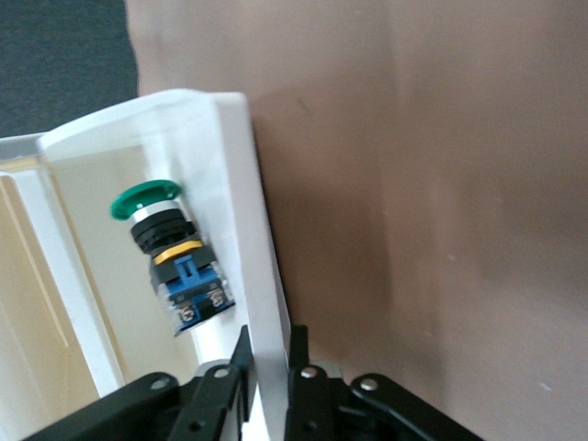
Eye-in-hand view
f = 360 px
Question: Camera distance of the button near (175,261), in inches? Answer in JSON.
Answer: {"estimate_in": 7.7}

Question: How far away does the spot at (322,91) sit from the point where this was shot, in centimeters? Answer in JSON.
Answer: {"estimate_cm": 20.2}

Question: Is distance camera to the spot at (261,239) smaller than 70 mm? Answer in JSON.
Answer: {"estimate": false}

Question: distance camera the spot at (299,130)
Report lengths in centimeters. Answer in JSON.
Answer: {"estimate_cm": 23.4}

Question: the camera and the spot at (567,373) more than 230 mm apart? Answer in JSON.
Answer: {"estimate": false}

